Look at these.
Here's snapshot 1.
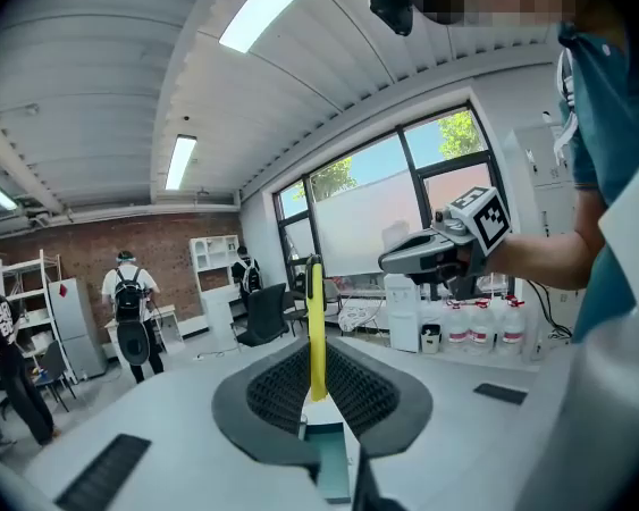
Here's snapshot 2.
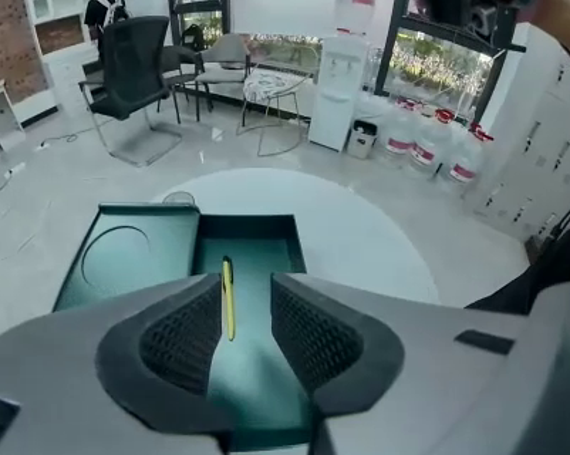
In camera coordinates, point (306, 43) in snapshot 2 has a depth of 1.78 meters.
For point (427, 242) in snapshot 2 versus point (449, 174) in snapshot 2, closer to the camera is point (427, 242) in snapshot 2.
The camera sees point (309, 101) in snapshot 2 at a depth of 1.86 meters.
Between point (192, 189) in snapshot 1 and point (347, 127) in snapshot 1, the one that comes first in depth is point (347, 127) in snapshot 1.
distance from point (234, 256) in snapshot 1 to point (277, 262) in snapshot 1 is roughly 1.15 meters
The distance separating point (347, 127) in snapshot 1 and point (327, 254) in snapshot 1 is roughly 2.10 meters.
